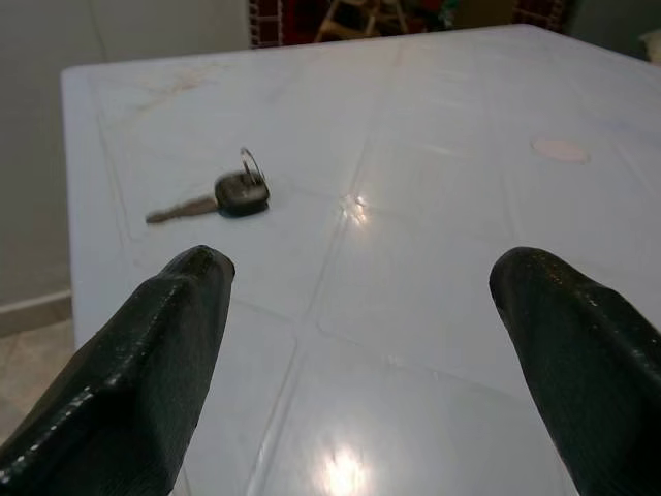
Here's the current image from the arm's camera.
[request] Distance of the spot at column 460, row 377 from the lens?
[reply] 19.0 centimeters, roughly.
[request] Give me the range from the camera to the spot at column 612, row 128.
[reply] The depth is 42.9 centimeters.
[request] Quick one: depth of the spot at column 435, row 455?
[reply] The camera is 16.2 centimeters from the spot at column 435, row 455.
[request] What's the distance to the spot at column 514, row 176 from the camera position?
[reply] I'd estimate 34.0 centimeters.
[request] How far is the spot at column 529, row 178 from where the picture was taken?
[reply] The camera is 34.0 centimeters from the spot at column 529, row 178.
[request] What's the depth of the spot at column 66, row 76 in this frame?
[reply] It's about 48.3 centimeters away.
